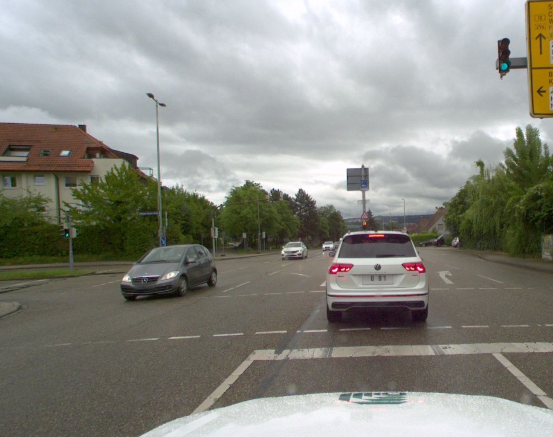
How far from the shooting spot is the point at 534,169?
70.1 ft

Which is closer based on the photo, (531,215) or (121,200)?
(531,215)

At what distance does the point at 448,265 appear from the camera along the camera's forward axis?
19.7m

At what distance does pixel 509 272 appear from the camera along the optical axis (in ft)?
50.9

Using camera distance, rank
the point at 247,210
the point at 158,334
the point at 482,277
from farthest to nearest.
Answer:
1. the point at 247,210
2. the point at 482,277
3. the point at 158,334

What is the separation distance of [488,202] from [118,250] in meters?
32.0

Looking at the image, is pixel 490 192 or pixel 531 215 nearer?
pixel 531 215

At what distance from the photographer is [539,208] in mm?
19876

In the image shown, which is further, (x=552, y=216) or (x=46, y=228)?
(x=46, y=228)

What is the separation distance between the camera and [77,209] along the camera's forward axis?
129ft

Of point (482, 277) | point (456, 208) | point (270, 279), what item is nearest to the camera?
point (482, 277)

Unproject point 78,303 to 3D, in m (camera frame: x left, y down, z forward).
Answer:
(5.73, 2.60, 14.08)

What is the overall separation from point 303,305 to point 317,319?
71.0 inches

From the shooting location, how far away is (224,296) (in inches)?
502

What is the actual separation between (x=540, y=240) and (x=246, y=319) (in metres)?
19.3

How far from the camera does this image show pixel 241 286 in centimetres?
1504

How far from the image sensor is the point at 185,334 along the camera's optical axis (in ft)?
24.5

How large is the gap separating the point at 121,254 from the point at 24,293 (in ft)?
62.4

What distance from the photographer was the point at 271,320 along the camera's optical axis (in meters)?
7.93

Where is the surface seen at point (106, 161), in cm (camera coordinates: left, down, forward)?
(1651, -563, 4736)

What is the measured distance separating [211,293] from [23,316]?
14.9 ft

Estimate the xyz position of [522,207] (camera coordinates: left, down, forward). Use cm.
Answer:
(-1301, -59, 1969)

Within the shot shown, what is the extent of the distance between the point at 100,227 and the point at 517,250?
1283 inches
